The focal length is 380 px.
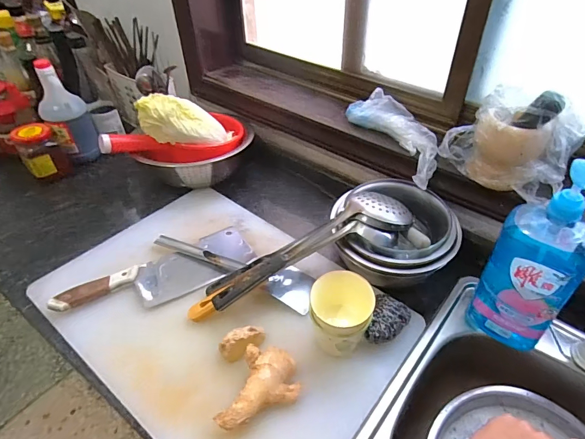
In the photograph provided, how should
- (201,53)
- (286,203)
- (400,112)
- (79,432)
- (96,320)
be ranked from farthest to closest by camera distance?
1. (79,432)
2. (201,53)
3. (286,203)
4. (400,112)
5. (96,320)

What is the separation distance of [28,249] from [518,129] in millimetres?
864

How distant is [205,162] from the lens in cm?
80.9

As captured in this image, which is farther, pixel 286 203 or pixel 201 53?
pixel 201 53

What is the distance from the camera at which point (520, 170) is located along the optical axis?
0.561m

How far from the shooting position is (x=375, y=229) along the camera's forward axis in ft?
1.951

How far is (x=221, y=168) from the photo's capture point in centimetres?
85.1

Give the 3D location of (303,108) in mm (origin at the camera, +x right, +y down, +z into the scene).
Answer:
(26, -246, 852)

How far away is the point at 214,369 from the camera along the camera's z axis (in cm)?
53.9

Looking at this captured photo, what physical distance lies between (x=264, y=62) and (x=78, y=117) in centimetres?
45.6

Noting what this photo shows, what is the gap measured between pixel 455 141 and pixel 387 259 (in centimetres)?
25.8

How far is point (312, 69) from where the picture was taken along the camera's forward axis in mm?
979

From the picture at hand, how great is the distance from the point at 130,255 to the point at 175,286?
118 mm

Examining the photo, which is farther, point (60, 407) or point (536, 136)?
point (60, 407)

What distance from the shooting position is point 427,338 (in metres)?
0.565

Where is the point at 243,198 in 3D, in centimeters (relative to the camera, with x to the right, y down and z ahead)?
(-10.5, -4.6, 85.3)

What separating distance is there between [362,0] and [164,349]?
0.693 meters

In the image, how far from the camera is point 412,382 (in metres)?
0.518

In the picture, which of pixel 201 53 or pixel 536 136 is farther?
pixel 201 53

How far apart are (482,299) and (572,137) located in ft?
0.868

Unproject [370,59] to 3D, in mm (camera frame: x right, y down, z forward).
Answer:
(160, -327, 769)

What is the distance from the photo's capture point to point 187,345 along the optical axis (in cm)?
56.3

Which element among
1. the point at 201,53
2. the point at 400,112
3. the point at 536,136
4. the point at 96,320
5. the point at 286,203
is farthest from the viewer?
the point at 201,53
